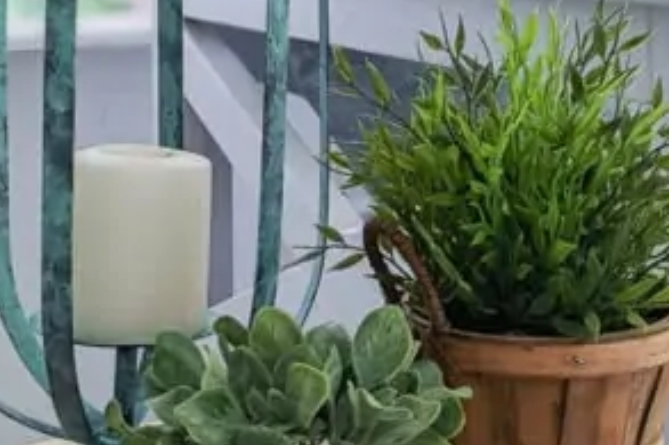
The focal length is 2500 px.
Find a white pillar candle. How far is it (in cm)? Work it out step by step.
Position in the image: (140, 245)
Edge pixels: (133, 345), (144, 147)
Size in the image = sqrt((144 - 133)^2 + (345 - 147)^2) = 198 px
Physical size: about 10.5 cm
Distance = focal length * physical size / size in the image = 2500 * 10.5 / 198 = 132.6 cm
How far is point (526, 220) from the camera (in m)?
1.264
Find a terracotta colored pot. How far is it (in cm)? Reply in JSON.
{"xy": [549, 439], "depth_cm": 126.6}
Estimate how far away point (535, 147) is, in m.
1.263
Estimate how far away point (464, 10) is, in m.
1.728
